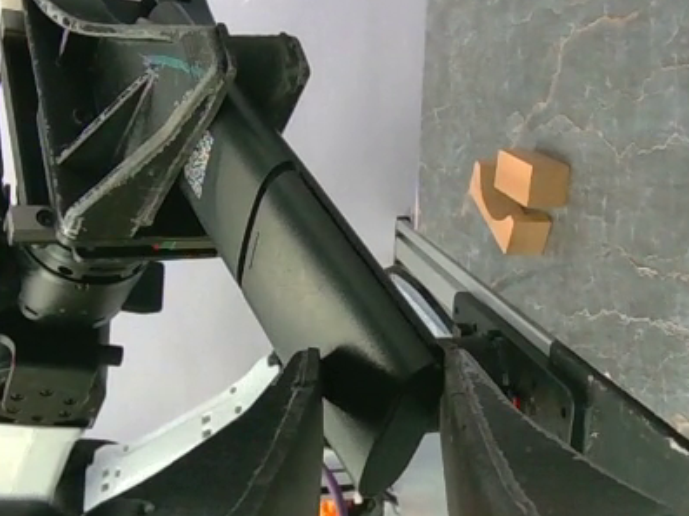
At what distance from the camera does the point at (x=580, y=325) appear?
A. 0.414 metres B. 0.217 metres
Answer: A. 0.414 metres
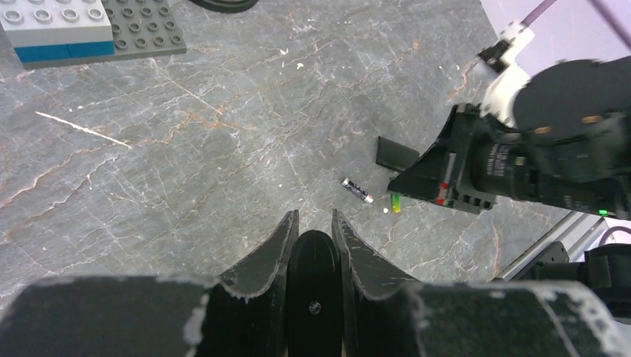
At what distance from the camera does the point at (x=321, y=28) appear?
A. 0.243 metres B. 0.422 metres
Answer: B. 0.422 metres
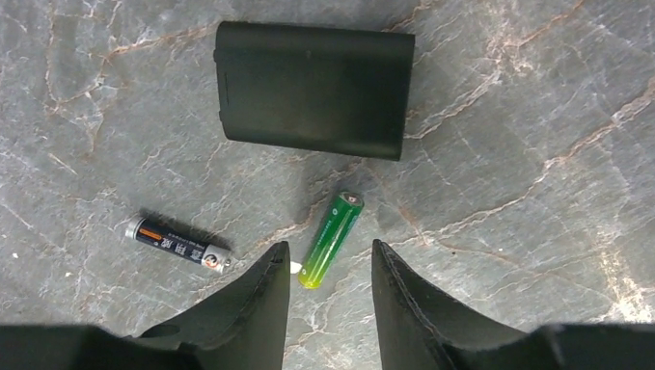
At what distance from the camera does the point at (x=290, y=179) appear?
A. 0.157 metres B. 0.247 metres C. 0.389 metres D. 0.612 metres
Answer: A. 0.157 metres
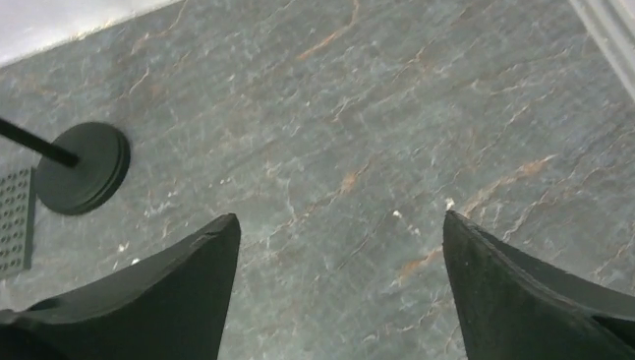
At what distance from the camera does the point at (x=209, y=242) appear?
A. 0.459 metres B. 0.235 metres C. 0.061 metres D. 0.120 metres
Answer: D. 0.120 metres
